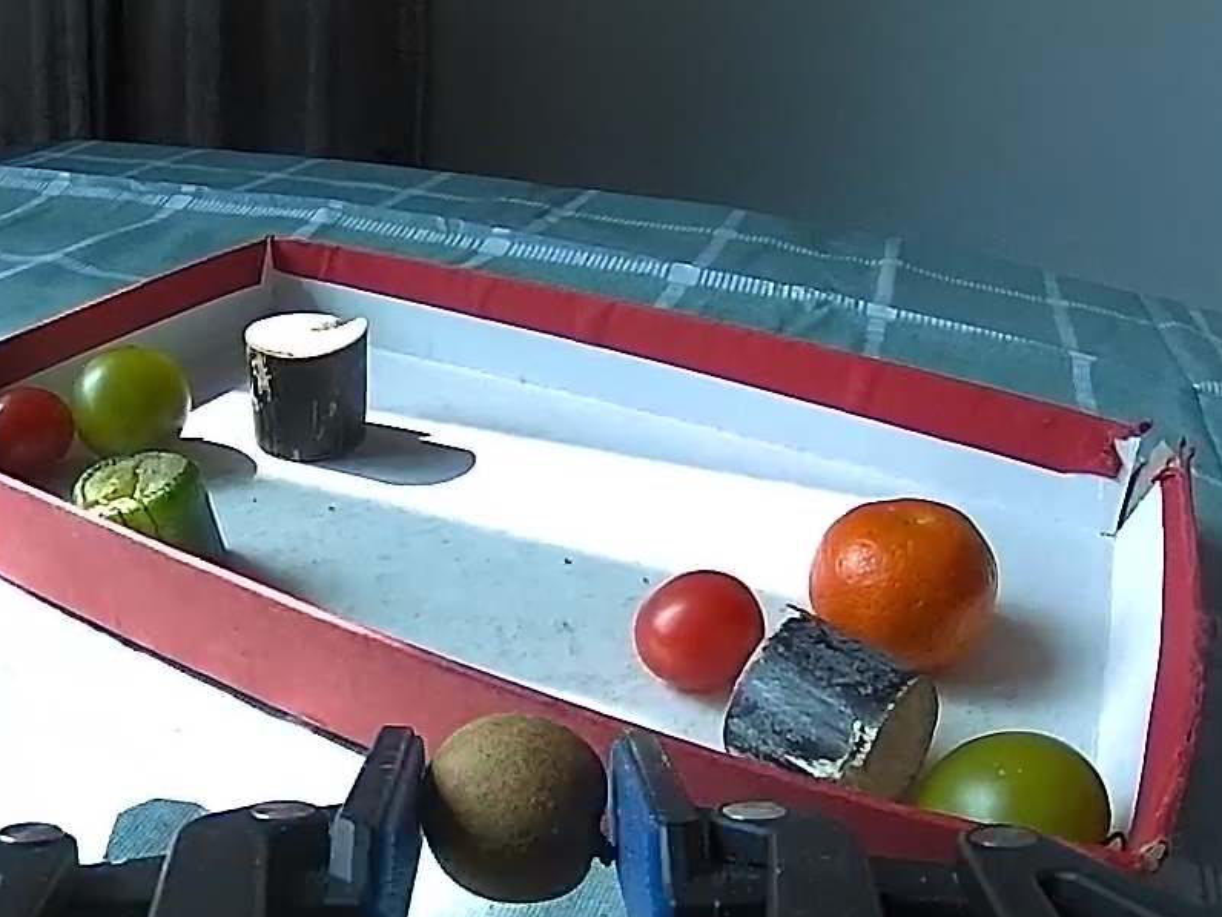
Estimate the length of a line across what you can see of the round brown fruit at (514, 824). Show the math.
True span: about 2.3 cm
Edge pixels: (514, 715), (514, 903)
Span in pixels = 903 - 715 = 188 px
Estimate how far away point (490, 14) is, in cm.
130.6
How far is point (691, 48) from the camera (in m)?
1.181
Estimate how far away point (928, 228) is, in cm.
109.9
